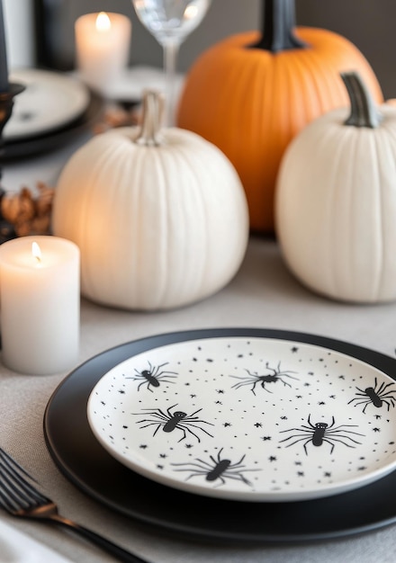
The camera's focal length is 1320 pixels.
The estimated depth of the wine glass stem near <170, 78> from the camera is 132.5 centimetres.
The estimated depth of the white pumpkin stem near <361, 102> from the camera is 114.8 centimetres.
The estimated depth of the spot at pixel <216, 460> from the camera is 90.2 centimetres.
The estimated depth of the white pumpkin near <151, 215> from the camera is 110.9 centimetres.
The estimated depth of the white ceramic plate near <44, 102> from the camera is 144.2 centimetres.
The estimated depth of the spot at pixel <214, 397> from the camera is 97.4 centimetres.
